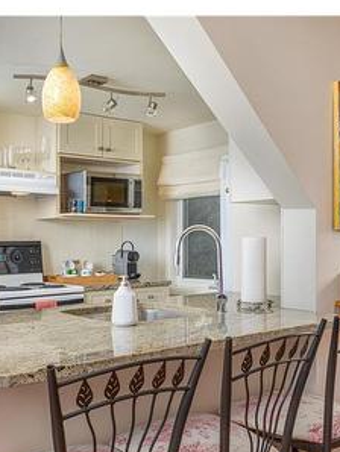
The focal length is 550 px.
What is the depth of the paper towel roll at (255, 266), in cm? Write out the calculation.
Edge pixels: (253, 236), (253, 304)
Actual span ≈ 29.5 cm
Span in pixels = 304 - 236 = 68 px
Distance = focal length · actual span / span in pixels = 550 · 29.5 / 68 = 238.6 cm
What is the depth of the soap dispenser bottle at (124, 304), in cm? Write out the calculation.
Edge pixels: (123, 276), (125, 326)
Actual span ≈ 18.1 cm
Span in pixels = √((125 - 123)² + (326 - 276)²) = 50 px
Distance = focal length · actual span / span in pixels = 550 · 18.1 / 50 = 199.1 cm
